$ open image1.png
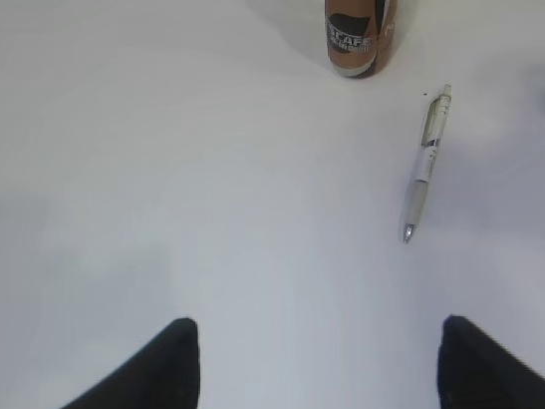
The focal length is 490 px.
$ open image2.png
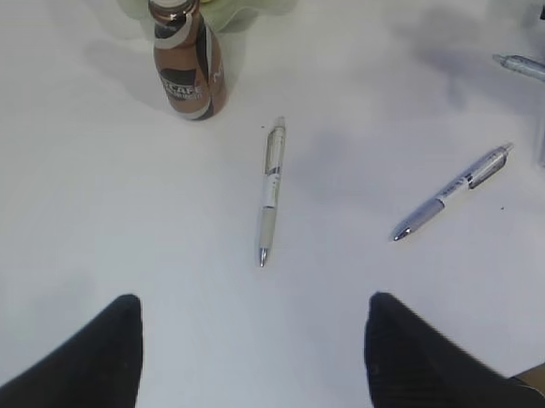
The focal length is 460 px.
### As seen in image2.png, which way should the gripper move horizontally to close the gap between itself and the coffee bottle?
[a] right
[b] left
b

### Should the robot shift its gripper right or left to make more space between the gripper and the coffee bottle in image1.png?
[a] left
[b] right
a

